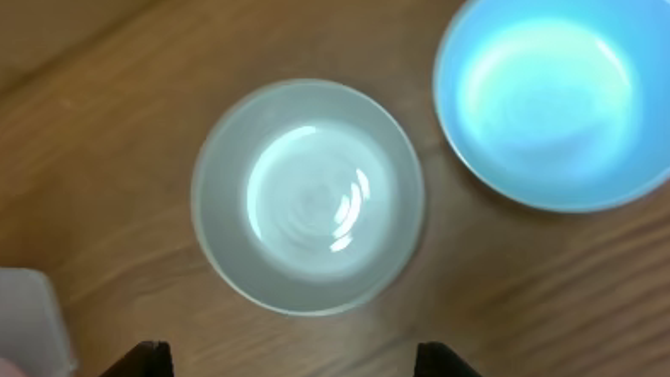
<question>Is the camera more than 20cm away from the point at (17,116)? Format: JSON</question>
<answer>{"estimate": true}</answer>
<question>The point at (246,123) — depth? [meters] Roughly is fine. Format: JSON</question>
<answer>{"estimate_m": 0.31}</answer>
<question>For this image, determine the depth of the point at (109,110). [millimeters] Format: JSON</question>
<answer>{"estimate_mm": 357}</answer>
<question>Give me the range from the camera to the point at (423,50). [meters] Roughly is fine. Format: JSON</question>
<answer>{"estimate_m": 0.33}</answer>
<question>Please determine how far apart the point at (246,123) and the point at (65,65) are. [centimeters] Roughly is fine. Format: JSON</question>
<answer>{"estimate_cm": 16}</answer>
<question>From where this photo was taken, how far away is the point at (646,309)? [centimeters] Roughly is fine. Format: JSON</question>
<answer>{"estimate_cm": 30}</answer>
